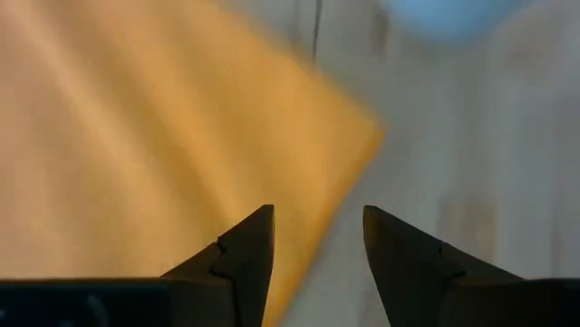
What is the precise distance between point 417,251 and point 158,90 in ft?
0.454

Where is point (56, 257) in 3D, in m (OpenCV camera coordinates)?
(-0.107, 0.041, 0.131)

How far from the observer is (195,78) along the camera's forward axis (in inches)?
6.00

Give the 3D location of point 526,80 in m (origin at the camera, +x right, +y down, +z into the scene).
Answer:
(0.159, -0.058, 0.197)

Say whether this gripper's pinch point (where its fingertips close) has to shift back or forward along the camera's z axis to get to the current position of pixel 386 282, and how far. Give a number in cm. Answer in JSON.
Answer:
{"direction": "back", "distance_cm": 2.5}

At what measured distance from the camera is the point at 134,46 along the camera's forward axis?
14.7 cm

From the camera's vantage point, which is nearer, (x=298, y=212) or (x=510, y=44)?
(x=298, y=212)

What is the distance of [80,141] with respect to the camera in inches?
5.43

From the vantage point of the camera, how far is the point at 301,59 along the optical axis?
165 millimetres

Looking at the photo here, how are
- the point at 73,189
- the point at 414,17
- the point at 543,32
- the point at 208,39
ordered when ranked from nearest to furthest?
the point at 73,189 < the point at 208,39 < the point at 414,17 < the point at 543,32

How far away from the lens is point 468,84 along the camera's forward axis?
0.613 ft

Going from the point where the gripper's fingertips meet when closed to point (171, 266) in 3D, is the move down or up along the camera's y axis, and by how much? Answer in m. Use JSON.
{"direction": "down", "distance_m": 0.030}

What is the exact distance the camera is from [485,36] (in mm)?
193

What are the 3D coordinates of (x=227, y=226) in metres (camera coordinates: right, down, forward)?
(-0.033, 0.031, 0.149)

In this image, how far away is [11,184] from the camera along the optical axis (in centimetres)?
13.0

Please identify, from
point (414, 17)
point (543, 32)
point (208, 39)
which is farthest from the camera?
point (543, 32)

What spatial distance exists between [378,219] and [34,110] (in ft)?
0.521

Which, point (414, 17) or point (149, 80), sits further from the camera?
point (414, 17)

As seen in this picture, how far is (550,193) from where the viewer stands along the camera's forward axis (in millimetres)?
193

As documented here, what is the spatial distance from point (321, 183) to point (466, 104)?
109 millimetres

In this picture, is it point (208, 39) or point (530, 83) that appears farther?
point (530, 83)

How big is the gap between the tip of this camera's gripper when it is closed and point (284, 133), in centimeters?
6.3

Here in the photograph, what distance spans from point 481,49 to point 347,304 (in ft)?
0.597

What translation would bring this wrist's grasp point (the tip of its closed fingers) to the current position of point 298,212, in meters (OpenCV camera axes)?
(-0.007, 0.005, 0.047)

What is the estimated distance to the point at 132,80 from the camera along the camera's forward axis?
0.146 m

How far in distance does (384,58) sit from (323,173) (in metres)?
0.080

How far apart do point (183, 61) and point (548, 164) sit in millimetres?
239
